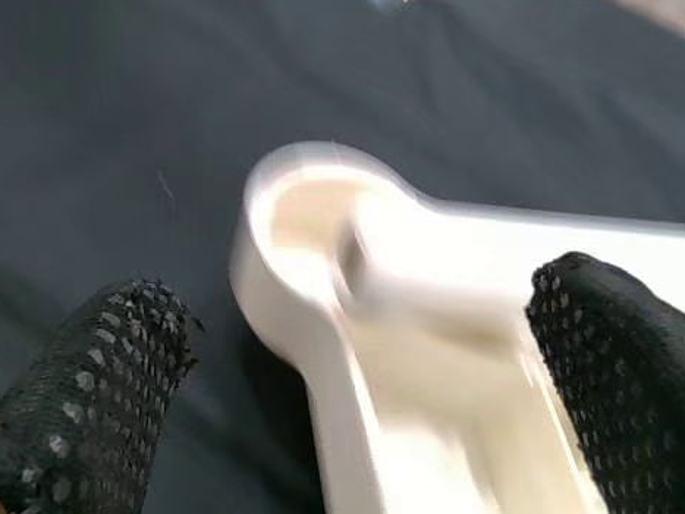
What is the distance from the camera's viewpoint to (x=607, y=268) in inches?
3.61

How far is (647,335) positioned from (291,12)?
0.235m

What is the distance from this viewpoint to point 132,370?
0.254ft

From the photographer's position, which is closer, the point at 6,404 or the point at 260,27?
the point at 6,404

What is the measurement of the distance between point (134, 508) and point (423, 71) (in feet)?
0.788

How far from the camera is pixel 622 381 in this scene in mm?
75

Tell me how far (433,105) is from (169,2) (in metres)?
0.118

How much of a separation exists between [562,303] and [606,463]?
0.94 inches

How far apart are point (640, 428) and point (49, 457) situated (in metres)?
0.065

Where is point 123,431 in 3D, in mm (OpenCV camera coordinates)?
(-27, 21, 71)

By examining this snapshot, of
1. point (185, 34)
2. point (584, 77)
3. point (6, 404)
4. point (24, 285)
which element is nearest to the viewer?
point (6, 404)

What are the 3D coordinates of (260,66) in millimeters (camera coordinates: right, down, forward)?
(-33, -75, 236)

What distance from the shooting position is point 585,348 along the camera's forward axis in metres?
0.085

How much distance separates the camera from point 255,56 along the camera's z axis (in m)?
0.239

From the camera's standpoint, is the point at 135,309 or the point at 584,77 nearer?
the point at 135,309

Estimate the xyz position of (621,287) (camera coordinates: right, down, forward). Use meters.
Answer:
(0.038, 0.004, 0.084)

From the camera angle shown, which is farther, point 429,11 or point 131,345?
point 429,11

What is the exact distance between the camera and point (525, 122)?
0.276m

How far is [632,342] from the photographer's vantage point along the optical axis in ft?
0.247

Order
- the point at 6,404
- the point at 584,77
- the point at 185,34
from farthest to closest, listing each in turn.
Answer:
the point at 584,77 → the point at 185,34 → the point at 6,404

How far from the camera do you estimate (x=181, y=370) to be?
98 millimetres

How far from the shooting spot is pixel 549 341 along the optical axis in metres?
0.096
